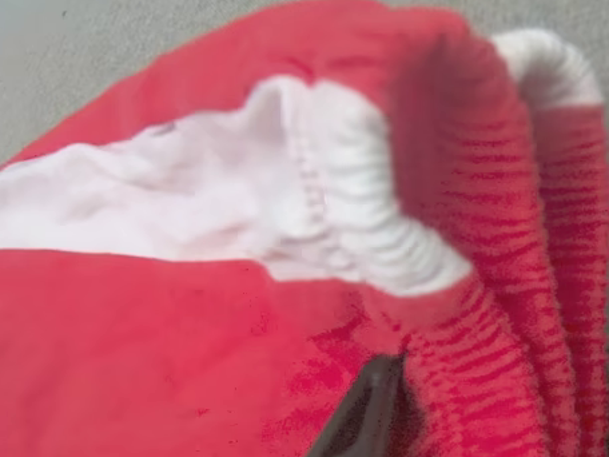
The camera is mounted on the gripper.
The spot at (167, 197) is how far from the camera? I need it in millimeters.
Approximately 151 millimeters.
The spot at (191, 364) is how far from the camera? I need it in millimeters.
Approximately 138 millimeters.
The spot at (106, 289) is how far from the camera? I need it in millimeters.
Approximately 163 millimeters.
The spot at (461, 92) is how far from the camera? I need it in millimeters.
Approximately 88 millimeters.
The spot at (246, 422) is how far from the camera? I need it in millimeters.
Approximately 122 millimeters.
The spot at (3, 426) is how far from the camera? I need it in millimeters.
Approximately 168 millimeters.
